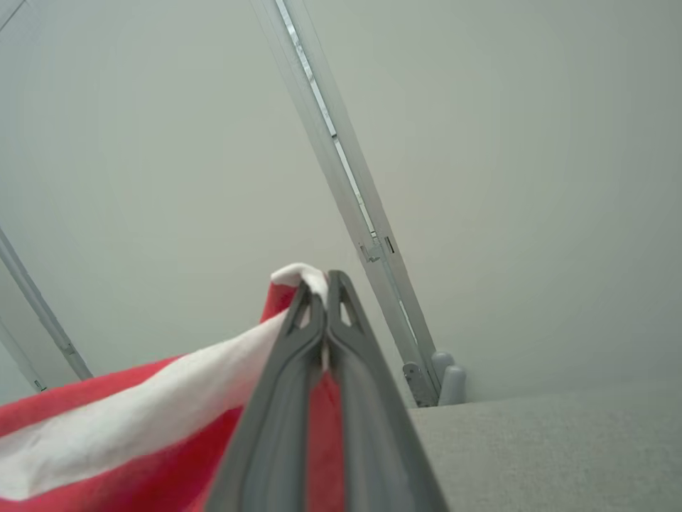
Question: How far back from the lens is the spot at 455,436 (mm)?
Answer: about 342mm

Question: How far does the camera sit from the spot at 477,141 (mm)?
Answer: about 572mm

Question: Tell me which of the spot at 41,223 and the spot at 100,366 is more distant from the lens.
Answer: the spot at 100,366

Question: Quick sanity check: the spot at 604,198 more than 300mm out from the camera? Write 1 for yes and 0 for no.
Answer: 1

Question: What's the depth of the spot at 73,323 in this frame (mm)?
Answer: about 994mm

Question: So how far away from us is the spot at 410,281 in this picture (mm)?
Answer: about 684mm

